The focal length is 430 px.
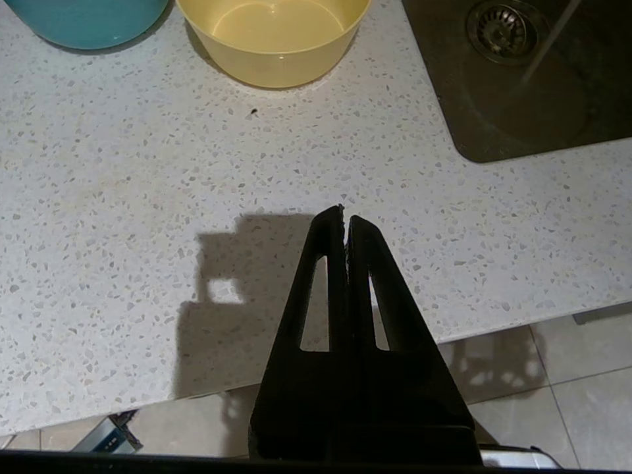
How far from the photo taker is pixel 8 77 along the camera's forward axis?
0.877ft

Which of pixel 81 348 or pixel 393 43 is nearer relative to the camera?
pixel 81 348

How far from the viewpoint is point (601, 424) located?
92.8 cm

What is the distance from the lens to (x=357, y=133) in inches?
10.49

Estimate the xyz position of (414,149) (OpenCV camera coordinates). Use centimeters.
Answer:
(6.0, -5.4, 26.5)

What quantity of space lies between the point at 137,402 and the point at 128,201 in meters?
0.11

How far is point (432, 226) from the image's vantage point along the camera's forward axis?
0.25 meters

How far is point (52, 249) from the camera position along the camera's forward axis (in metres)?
0.23

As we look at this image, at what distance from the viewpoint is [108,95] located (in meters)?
0.27

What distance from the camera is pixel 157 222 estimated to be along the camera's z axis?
0.782ft

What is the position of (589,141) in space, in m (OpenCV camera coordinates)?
(0.171, -0.060, 0.275)

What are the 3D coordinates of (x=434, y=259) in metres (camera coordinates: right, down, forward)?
(0.065, 0.012, 0.241)

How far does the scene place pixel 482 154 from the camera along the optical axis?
0.27 metres

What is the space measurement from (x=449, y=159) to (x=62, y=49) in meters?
0.26

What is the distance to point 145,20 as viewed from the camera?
10.43 inches

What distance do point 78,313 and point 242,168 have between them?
0.12 meters

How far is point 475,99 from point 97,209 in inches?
9.52

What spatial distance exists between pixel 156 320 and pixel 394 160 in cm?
16.4

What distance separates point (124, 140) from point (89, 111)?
32mm
